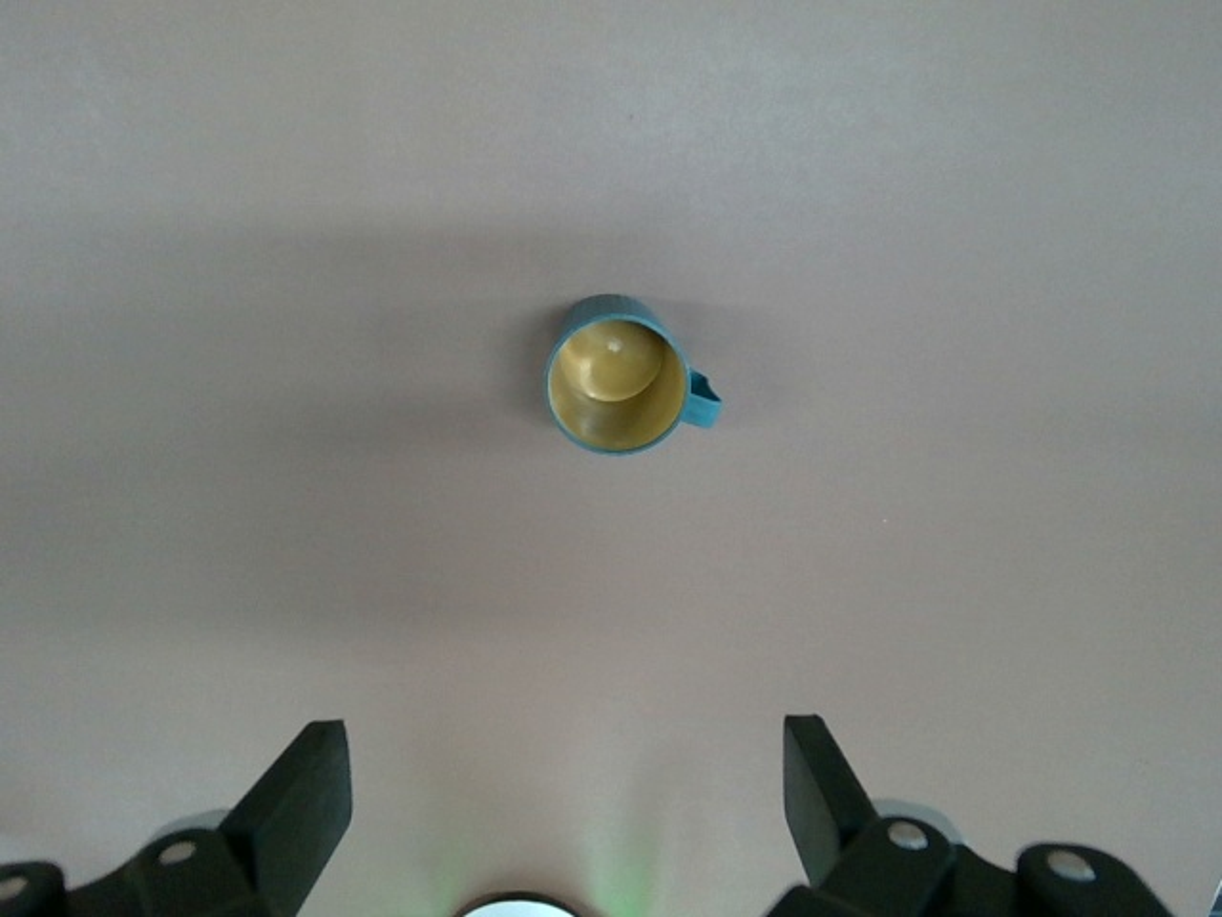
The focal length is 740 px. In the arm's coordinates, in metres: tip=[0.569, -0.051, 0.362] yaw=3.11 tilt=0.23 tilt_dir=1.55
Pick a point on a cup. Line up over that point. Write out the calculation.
Cup: at (621, 383)
Going straight down, the gripper lands at: (591, 367)
Offset right in the image ≈ 0.020 m
Offset up in the image ≈ -0.011 m
Image right, in the arm's axes = (cos(yaw), sin(yaw)) = (cos(3.11), sin(3.11)) = (-1.000, 0.032)
Image up, in the arm's axes = (-sin(yaw), cos(yaw)) = (-0.032, -1.000)
Move = offset right × image right + offset up × image up = 0.020 × (-1.000, 0.032) + (-0.011) × (-0.032, -1.000) = (-0.020, 0.012) m
Target = tip + move = (0.569, -0.051) + (-0.020, 0.012) = (0.549, -0.039) m
Length of the move = √((-0.020)² + 0.012²) = 0.023 m
Lined up before moving (within 0.02 m)? 0.023 ≥ 0.02, so no
